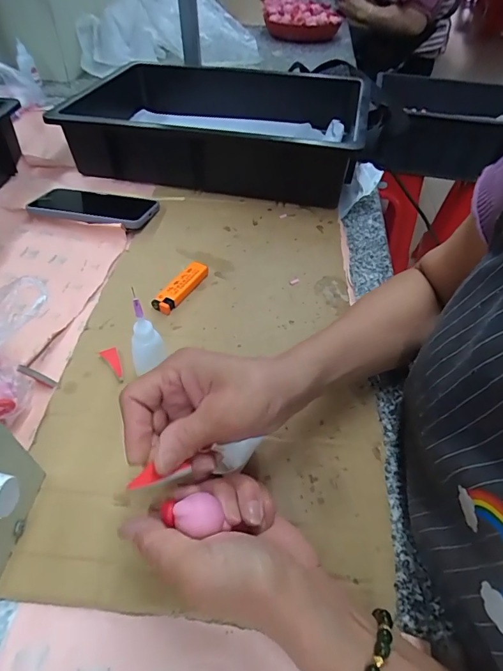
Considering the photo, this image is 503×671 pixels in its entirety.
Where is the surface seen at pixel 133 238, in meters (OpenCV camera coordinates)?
(-0.154, -0.127, 0.530)

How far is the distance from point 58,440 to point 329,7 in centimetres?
222.0

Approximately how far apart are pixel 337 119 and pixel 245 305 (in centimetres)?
52.2

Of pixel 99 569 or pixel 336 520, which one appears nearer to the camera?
pixel 99 569

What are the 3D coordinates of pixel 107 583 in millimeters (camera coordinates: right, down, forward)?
(-95, 164, 268)

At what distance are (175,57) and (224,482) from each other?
4.145 feet

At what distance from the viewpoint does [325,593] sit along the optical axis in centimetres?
22.2

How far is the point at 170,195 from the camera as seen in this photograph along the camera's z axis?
0.609m

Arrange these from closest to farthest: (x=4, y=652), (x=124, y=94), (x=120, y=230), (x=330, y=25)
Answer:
(x=4, y=652) < (x=120, y=230) < (x=124, y=94) < (x=330, y=25)

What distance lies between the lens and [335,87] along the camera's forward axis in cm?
75.5

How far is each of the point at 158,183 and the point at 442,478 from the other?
0.568m

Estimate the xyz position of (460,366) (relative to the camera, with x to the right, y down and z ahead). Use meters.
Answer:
(0.123, 0.018, 0.239)

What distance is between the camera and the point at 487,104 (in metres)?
1.428

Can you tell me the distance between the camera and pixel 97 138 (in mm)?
581

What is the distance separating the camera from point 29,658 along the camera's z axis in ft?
0.814

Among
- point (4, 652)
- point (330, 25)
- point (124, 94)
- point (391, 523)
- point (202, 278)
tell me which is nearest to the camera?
point (4, 652)

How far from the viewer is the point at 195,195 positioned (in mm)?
614

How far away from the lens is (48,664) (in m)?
0.246

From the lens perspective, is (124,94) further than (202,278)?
Yes

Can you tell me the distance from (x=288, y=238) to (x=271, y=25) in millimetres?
1203

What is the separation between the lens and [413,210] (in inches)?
57.43

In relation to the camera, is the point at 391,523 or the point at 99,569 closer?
the point at 99,569

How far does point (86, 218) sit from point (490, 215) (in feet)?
1.522
